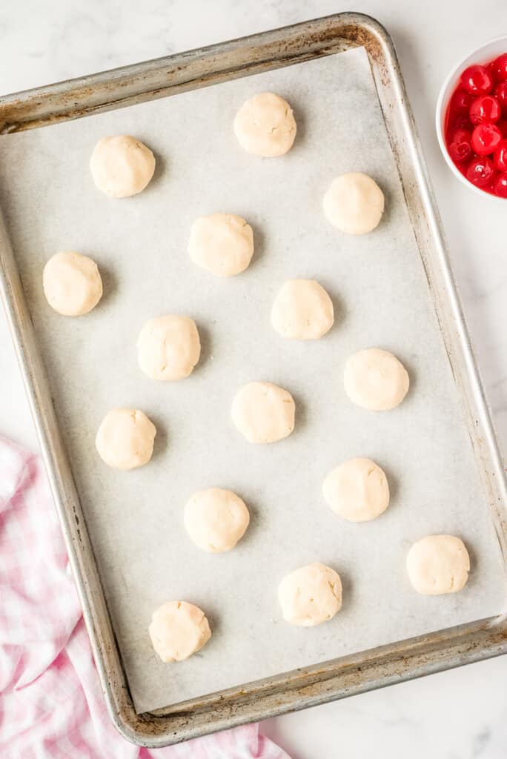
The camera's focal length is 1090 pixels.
Does the round dough ball at (356,491) lie beyond 1000 mm of the camera? (Y/N) Answer: N
How far do you reckon the surface at (138,7) is from the round dough ball at (356,491)? No need to be exact. Answer: Approximately 336 mm.
What depth would a depth sensor at the camera report for the surface at (394,166)? No need to be exact. Answer: 690 mm, roughly.
